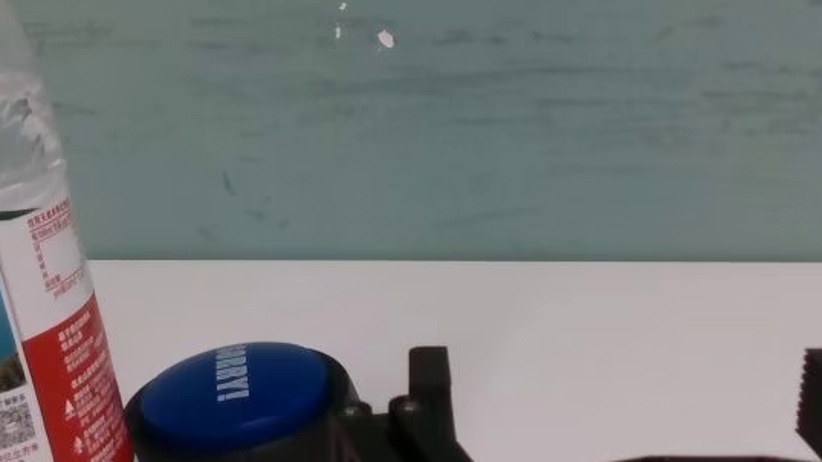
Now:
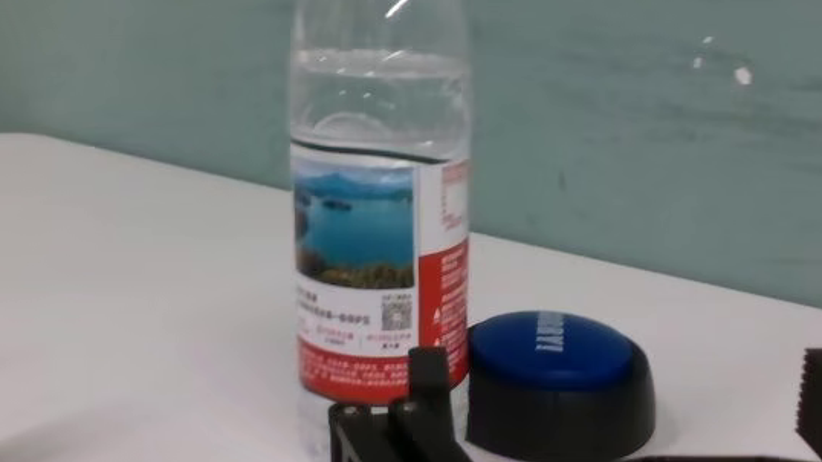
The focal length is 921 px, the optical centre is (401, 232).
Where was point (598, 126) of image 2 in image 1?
[252, 116]
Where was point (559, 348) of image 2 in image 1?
[245, 392]
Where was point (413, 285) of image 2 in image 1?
[24, 381]
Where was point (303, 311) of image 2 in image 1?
out of view
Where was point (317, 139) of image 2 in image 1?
out of view
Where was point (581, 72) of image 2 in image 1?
[220, 61]
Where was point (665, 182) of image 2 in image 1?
[335, 164]
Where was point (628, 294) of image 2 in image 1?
[323, 292]
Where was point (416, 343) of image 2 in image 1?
[49, 452]
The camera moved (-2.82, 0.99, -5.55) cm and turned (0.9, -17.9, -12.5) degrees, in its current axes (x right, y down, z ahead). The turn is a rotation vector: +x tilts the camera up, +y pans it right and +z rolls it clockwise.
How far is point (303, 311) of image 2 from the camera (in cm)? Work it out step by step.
In image 1: out of view, so can't triangulate
Depth by eye: about 32.0 cm
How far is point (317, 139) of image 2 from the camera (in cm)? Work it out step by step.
In image 1: out of view, so can't triangulate
Depth by eye: about 29.6 cm
